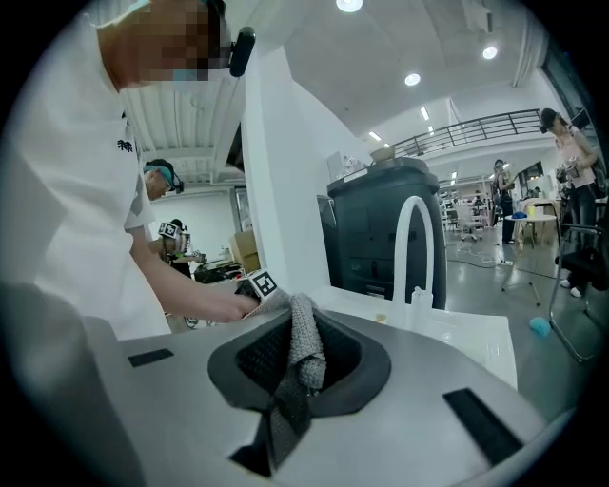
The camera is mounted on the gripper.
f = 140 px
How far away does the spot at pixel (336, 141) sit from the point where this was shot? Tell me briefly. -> Roughly 2.257 meters from the viewpoint.
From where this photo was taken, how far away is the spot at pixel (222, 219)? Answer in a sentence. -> The depth is 3.073 meters.
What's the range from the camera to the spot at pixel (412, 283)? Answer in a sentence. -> I'd estimate 0.522 meters.
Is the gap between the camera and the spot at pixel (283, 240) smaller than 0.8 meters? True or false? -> True.
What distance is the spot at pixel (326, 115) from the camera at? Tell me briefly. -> Roughly 2.192 meters.
